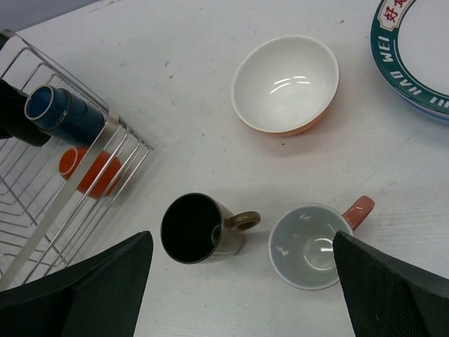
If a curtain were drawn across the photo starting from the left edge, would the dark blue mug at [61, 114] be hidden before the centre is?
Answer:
Yes.
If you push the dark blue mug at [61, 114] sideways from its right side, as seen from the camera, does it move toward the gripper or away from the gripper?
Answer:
Away from the gripper.
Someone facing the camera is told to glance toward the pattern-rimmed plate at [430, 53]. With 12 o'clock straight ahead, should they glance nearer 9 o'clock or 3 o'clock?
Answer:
9 o'clock.
